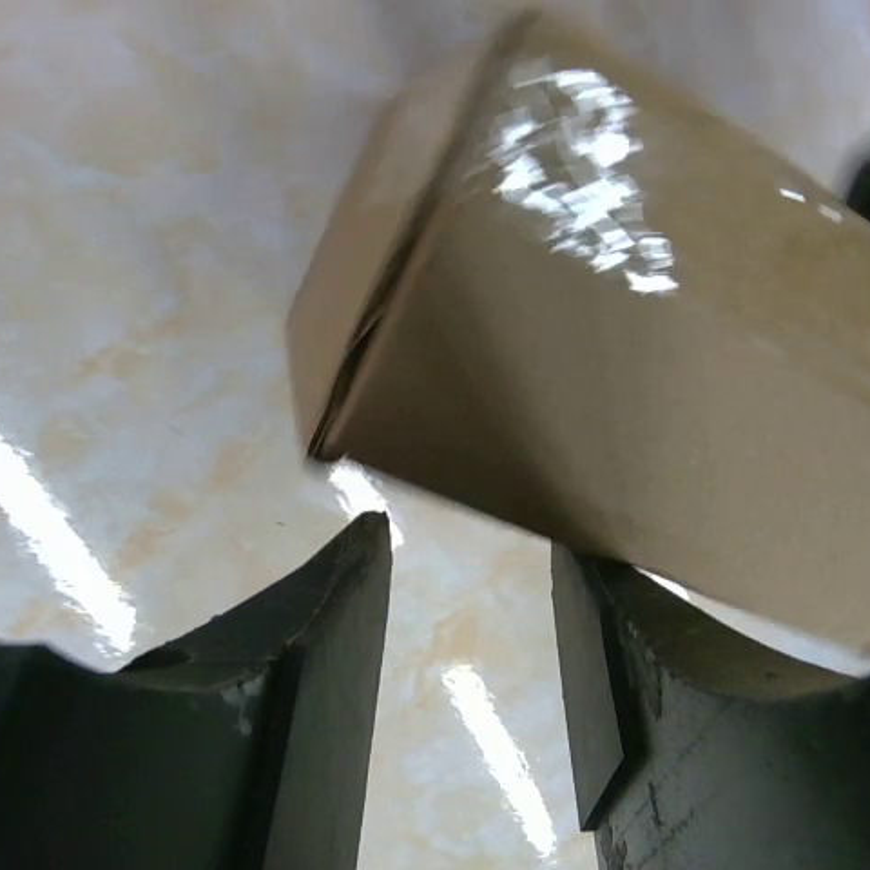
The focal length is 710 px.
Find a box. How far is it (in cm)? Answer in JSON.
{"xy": [582, 316], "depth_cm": 9.1}
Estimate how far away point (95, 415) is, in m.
0.18
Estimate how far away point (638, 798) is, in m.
0.07
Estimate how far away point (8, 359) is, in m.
0.17
